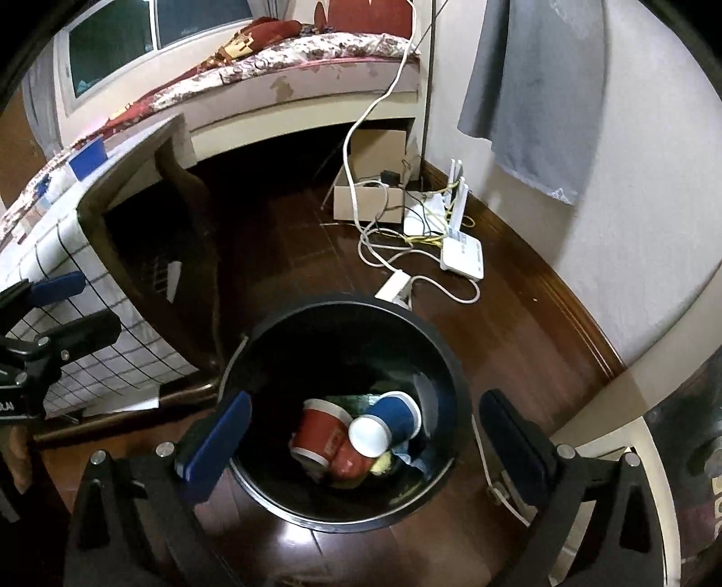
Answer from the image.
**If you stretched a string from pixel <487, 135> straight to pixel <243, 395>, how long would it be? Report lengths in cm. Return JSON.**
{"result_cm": 61.1}

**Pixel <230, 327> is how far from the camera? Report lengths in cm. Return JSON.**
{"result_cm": 57.3}

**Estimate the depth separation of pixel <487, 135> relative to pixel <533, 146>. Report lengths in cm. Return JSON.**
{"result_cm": 13.7}

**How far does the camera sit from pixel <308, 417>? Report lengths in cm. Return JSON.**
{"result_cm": 34.7}

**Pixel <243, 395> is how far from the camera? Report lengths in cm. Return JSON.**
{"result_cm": 10.0}

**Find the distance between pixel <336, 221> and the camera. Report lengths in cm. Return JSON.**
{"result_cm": 79.9}

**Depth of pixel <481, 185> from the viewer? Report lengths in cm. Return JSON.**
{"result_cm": 70.2}

